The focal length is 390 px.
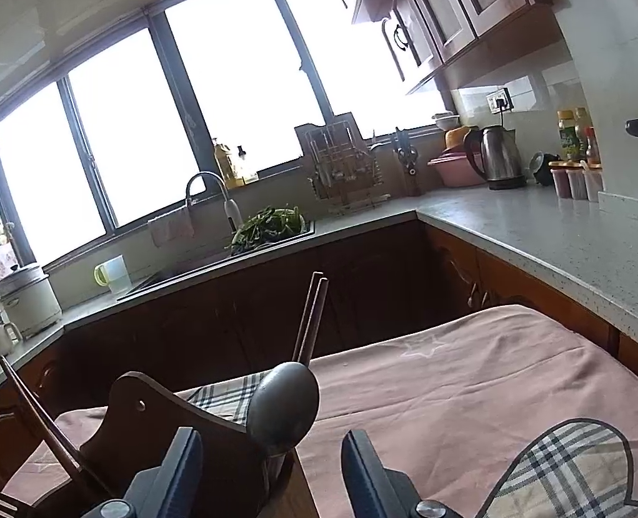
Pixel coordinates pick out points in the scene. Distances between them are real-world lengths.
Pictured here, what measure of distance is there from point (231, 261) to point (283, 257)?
0.185 m

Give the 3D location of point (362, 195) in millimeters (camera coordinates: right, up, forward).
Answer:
(186, 276, 1628)

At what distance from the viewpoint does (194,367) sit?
4.438ft

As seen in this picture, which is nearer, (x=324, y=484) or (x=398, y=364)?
(x=324, y=484)

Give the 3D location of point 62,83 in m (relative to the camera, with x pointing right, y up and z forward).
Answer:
(-1.471, 1.175, 1.800)

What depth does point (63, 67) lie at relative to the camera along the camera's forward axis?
1.754m

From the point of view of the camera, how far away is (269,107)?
1.916 m

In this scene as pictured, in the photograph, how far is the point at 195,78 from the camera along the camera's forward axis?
188.3cm

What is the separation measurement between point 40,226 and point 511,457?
2.618 m

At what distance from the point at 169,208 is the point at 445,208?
4.702 feet

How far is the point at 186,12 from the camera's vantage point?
1.791 metres

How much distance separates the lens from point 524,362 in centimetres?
37.0

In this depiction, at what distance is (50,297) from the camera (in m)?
1.465

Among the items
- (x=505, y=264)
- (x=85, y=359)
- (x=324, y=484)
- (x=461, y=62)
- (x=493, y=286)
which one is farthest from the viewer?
(x=85, y=359)

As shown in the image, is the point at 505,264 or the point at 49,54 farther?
the point at 49,54

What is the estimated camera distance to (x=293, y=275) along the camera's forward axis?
1289 millimetres

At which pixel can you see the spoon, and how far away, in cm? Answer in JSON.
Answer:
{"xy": [283, 409], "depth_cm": 12.7}

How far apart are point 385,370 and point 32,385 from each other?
1283mm
